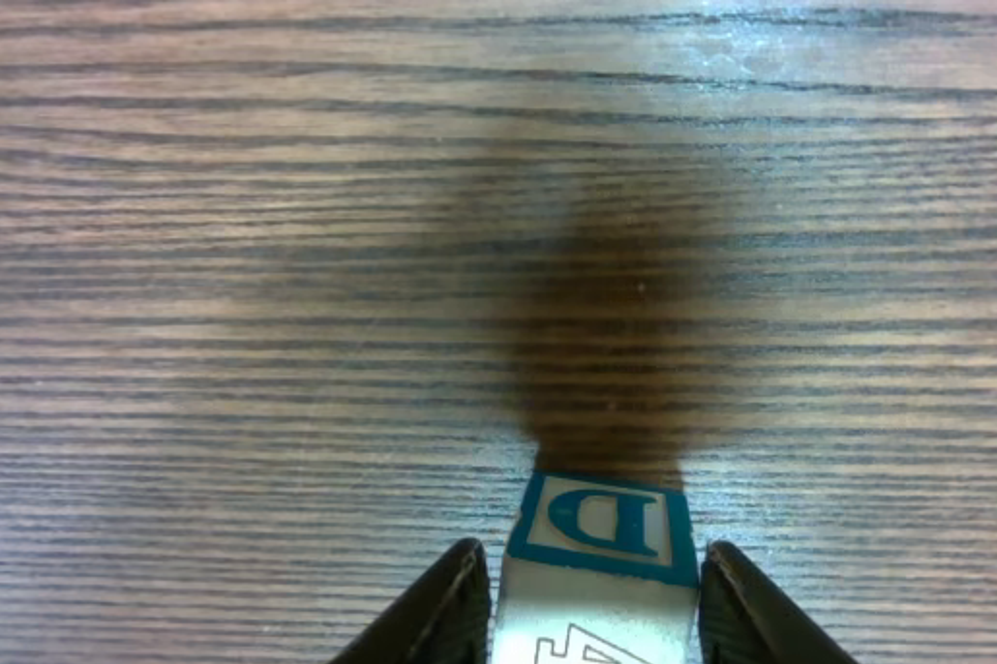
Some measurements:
how much distance between gripper fingers and the block
Answer in centimeters.
0.6
